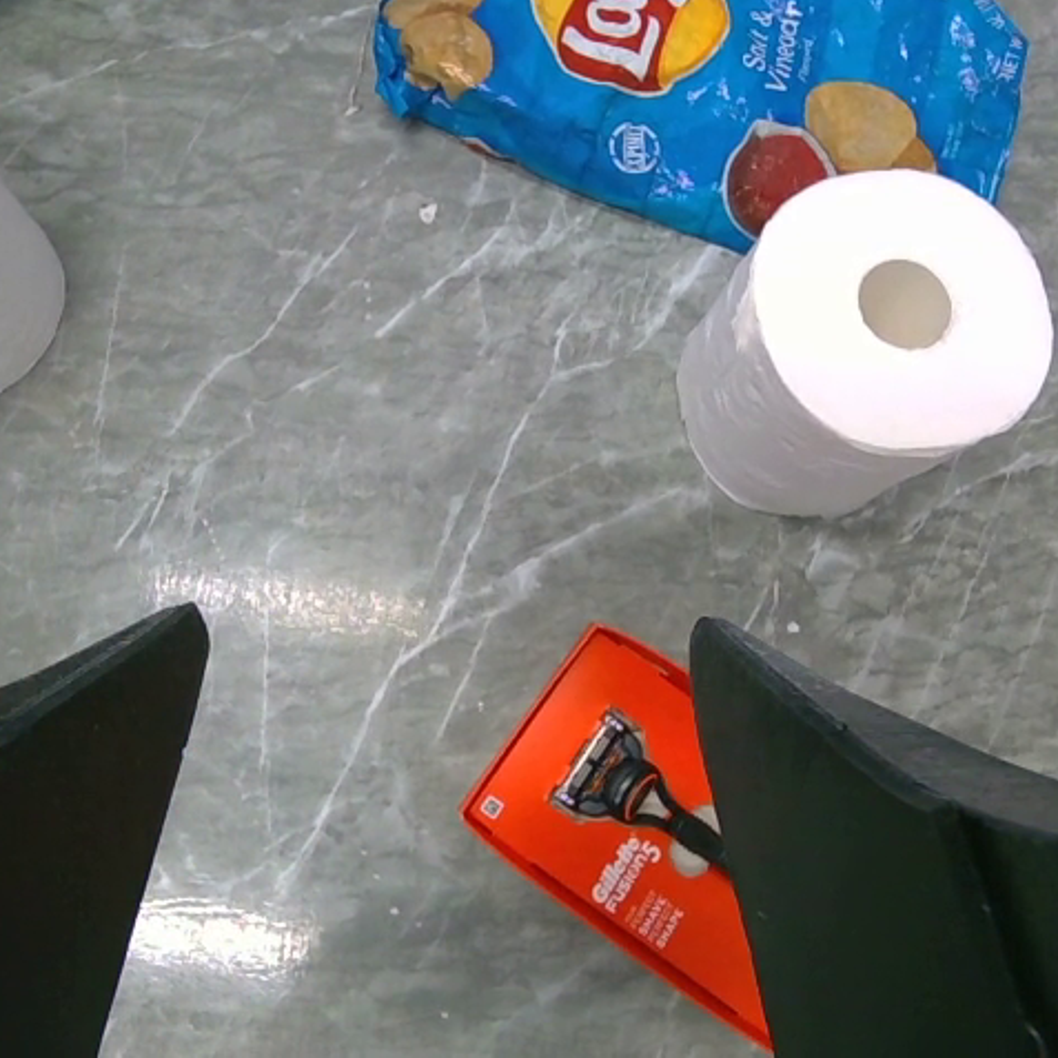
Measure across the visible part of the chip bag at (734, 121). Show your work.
Physical size: about 27.7 cm
Endpoints: (431, 121), (1014, 121)
Size in pixels = 1014 - 431 = 583 px
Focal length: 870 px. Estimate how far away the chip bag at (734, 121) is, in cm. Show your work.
Distance = focal length * physical size / size in pixels = 870 * 27.7 / 583 = 41.3 cm
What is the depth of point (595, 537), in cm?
38.8
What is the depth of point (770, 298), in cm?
30.6
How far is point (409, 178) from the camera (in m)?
0.42
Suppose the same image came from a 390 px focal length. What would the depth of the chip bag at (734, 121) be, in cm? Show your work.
Distance = focal length * physical size / size in pixels = 390 * 27.7 / 583 = 18.5 cm
